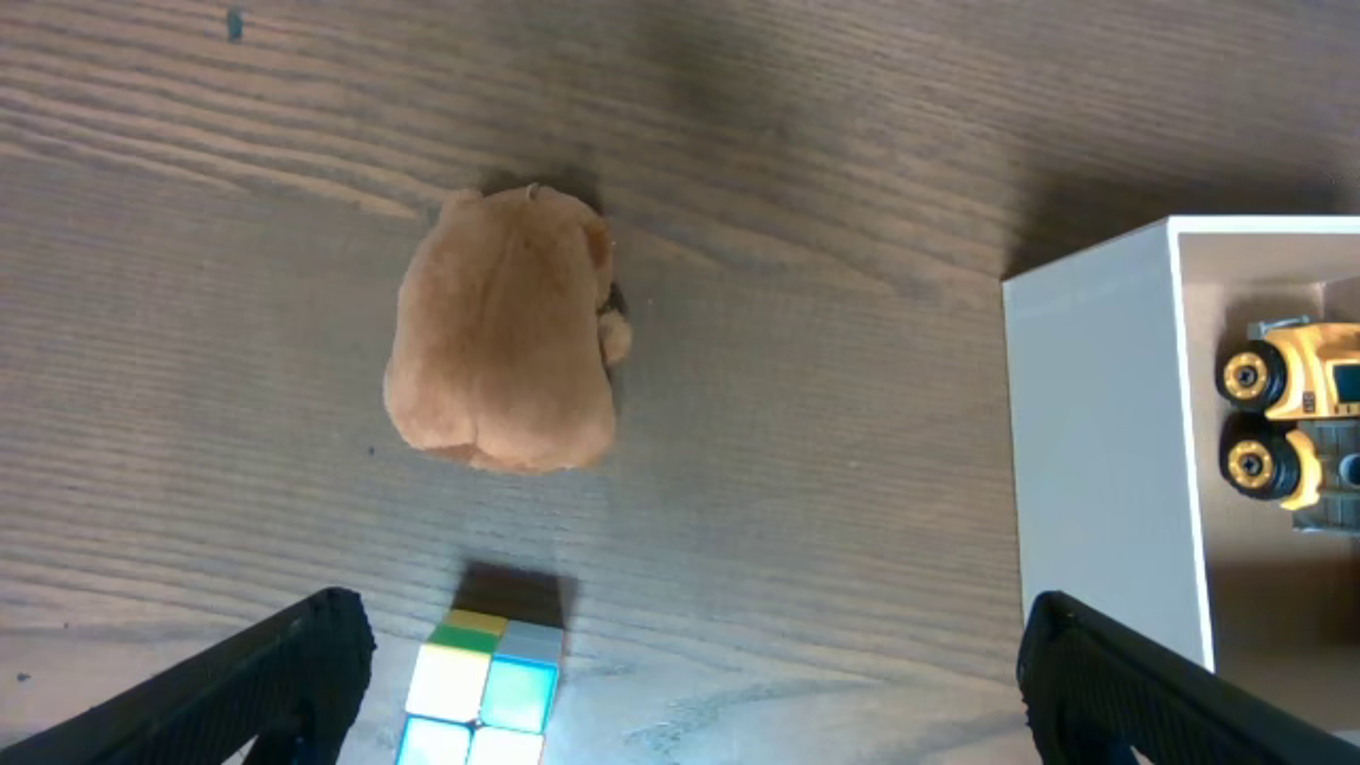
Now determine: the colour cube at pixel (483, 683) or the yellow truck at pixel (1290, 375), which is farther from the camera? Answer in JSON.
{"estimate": "yellow truck"}
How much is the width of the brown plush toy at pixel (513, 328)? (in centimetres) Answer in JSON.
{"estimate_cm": 9.3}
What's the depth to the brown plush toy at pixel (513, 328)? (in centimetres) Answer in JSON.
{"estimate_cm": 22.8}
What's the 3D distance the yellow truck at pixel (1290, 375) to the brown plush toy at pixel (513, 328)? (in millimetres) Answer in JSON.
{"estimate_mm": 345}
